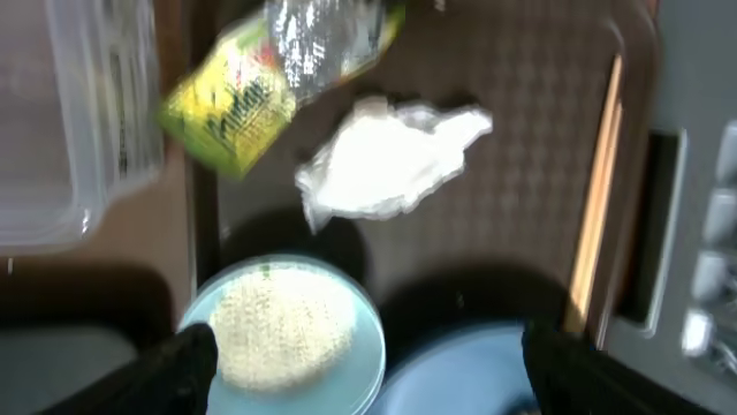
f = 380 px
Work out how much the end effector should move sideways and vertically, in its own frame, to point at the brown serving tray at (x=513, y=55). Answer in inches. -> right 3.7 in / up 2.1 in
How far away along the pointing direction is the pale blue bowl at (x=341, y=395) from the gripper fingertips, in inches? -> 3.7 in
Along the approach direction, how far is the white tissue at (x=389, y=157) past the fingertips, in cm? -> 14.8 cm
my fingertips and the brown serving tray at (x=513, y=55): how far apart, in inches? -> 8.7 in
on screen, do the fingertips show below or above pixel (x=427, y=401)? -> above
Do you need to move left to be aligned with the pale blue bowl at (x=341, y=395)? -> yes
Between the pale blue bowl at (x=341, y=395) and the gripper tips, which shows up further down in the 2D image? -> the pale blue bowl at (x=341, y=395)
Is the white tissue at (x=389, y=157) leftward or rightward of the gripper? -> right
